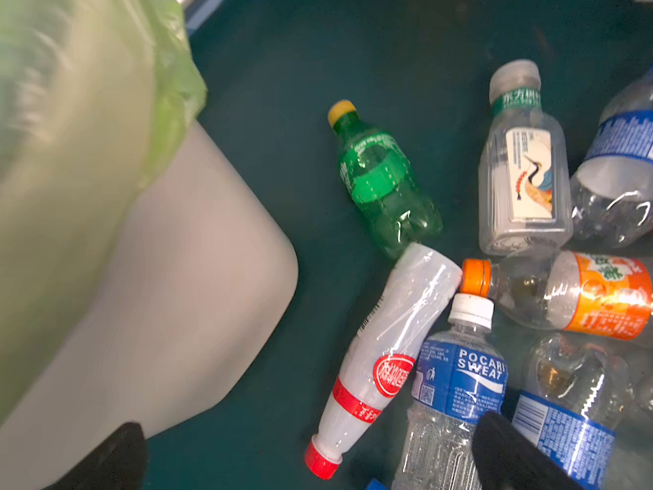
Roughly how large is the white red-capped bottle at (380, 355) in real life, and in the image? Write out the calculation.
Real size ≈ 20.3 cm
Edge pixels: (315, 473), (439, 253)
Apparent size = √((439 - 315)² + (473 - 253)²) = 253 px
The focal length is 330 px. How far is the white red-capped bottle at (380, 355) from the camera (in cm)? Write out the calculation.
Distance from the camera = focal length × real size / apparent size = 330 × 20.3 / 253 = 26.5 cm
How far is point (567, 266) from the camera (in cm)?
24.9
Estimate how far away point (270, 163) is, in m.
0.401
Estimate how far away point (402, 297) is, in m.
0.275
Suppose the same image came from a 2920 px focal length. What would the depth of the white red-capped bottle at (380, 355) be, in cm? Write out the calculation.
Distance from the camera = focal length × real size / apparent size = 2920 × 20.3 / 253 = 234.3 cm
